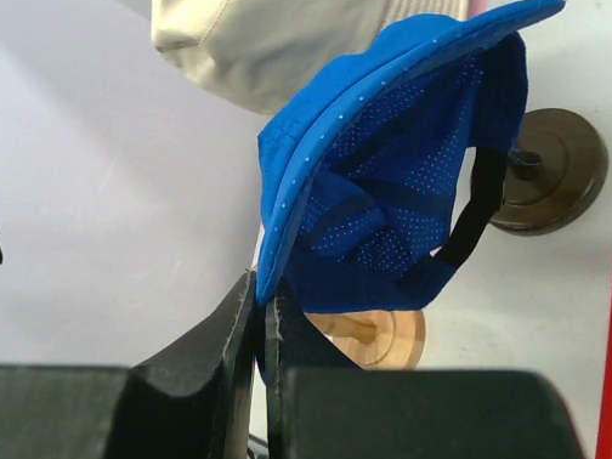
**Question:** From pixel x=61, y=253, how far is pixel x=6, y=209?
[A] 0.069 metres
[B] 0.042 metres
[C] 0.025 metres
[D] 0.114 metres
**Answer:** D

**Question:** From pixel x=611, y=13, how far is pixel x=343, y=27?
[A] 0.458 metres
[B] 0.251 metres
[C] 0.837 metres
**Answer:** A

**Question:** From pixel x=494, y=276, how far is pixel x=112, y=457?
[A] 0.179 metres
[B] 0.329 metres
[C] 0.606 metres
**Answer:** C

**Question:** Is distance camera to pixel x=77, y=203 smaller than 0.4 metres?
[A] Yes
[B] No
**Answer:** B

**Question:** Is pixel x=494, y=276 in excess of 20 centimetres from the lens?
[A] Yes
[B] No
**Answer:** A

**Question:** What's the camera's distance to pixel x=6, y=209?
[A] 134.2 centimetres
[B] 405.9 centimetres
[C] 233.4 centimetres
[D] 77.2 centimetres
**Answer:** D

